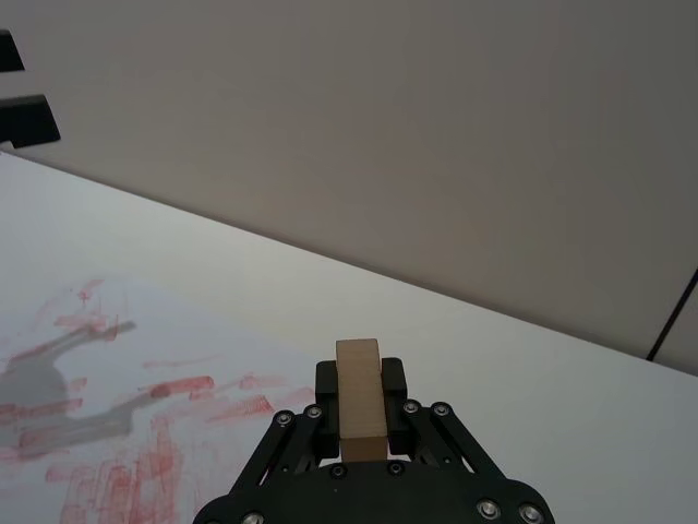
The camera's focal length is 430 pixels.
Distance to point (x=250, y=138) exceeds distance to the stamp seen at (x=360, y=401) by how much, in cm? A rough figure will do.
32 centimetres
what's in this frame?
A black gripper holds a light wooden block over a white surface with red smears on its left side, with a plain grey-beige wall behind.
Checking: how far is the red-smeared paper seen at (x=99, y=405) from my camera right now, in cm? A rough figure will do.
29 centimetres
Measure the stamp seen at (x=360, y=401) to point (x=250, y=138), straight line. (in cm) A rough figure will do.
39 centimetres
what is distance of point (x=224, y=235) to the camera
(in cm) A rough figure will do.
50 centimetres
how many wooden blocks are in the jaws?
There is one wooden block in the jaws.
